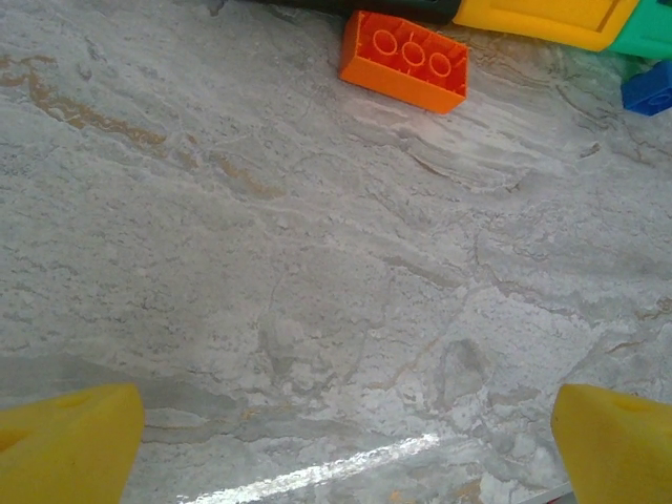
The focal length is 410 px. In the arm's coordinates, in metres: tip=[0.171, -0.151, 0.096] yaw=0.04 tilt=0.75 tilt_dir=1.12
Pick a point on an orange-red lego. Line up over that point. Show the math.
Orange-red lego: pixel (404, 75)
Going straight down, the gripper lands at: (263, 374)
Gap right in the image ≈ 0.058 m
Gap up in the image ≈ 0.138 m
Image right, in the arm's axes = (cos(yaw), sin(yaw)) = (cos(0.04), sin(0.04)) = (0.999, 0.040)
Image up, in the arm's axes = (-sin(yaw), cos(yaw)) = (-0.040, 0.999)
Move = gap right × image right + gap up × image up = 0.058 × (0.999, 0.040) + 0.138 × (-0.040, 0.999) = (0.052, 0.140) m
New position = tip + move = (0.171, -0.151) + (0.052, 0.140) = (0.223, -0.011) m
Distance to move = √(0.052² + 0.140²) = 0.149 m
Already lined up (within 0.02 m)? 0.149 ≥ 0.02, so no
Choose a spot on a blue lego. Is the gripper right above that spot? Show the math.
Blue lego: pixel (648, 88)
Going straight down, the gripper lands at: (263, 374)
Gap right in the image ≈ 0.260 m
Gap up in the image ≈ 0.184 m
Image right, in the arm's axes = (cos(yaw), sin(yaw)) = (cos(0.04), sin(0.04)) = (0.999, 0.040)
Image up, in the arm's axes = (-sin(yaw), cos(yaw)) = (-0.040, 0.999)
Move = gap right × image right + gap up × image up = 0.260 × (0.999, 0.040) + 0.184 × (-0.040, 0.999) = (0.252, 0.194) m
New position = tip + move = (0.171, -0.151) + (0.252, 0.194) = (0.423, 0.043) m
Distance to move = √(0.252² + 0.194²) = 0.318 m
Lined up (within 0.02 m)? 0.318 ≥ 0.02, so no
